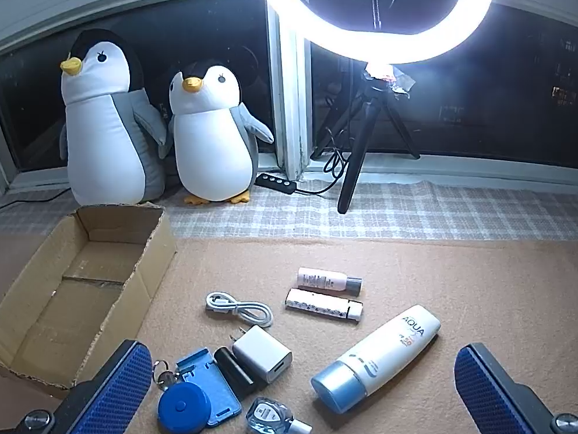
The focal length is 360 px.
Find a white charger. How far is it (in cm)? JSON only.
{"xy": [256, 349], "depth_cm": 32.2}
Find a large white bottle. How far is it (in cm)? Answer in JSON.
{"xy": [398, 340], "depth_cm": 31.8}
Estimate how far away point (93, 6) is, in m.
0.401
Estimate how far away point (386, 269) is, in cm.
42.4
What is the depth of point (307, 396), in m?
0.306
